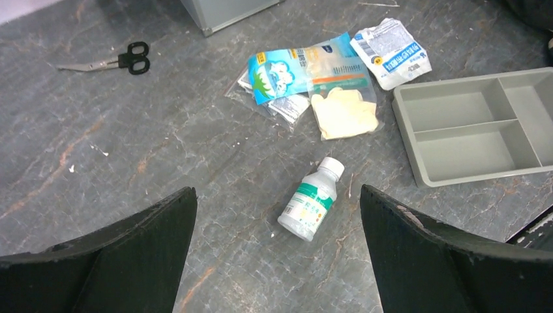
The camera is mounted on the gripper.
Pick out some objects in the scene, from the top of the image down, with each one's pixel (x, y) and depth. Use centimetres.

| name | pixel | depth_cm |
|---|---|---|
| white packet | [387, 49] | 42.2 |
| black-handled scissors | [135, 59] | 44.1 |
| blue plastic package | [272, 74] | 40.2 |
| clear plastic bag | [285, 112] | 39.9 |
| beige glove | [343, 113] | 38.9 |
| gray divided tray | [455, 131] | 37.1 |
| white plastic bottle | [304, 212] | 31.2 |

